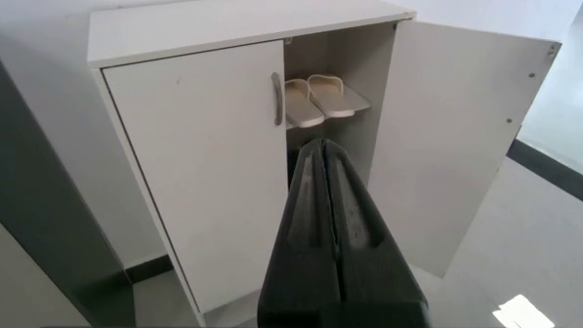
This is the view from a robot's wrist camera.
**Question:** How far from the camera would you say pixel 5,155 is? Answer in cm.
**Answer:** 48.2 cm

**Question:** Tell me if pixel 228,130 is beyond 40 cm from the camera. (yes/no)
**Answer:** Yes

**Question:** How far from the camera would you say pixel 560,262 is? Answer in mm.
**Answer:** 1098 mm

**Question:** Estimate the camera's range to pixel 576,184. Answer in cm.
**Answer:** 140.2 cm

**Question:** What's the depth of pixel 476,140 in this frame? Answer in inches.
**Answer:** 22.4 in

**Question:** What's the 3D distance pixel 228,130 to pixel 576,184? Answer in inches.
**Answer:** 64.2 in

